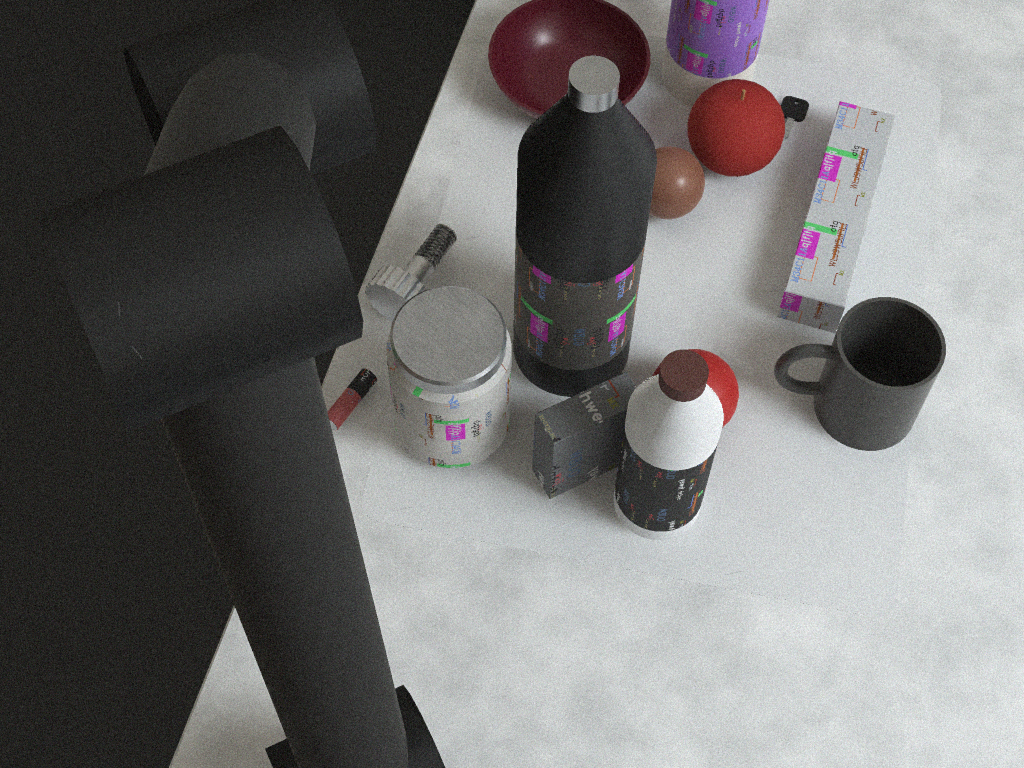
Input: Would you mind estimating how wide the box located at [837, 218] is?
Output: About 0.05 metres
Input: Estimate depth: the ball.
Output: About 1.21 metres
